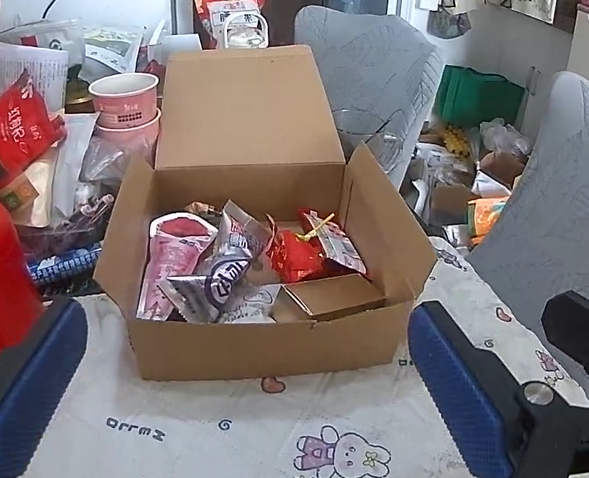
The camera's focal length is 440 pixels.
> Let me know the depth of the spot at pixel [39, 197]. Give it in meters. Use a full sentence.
The spot at pixel [39, 197] has a depth from the camera of 0.445 m.
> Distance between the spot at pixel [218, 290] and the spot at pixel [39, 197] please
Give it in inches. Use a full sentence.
The segment joining the spot at pixel [218, 290] and the spot at pixel [39, 197] has a length of 10.1 in.
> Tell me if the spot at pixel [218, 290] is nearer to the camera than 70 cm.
Yes
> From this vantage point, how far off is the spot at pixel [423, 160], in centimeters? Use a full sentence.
In camera coordinates, the spot at pixel [423, 160] has a depth of 184.1 cm.
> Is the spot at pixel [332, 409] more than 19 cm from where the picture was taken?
Yes
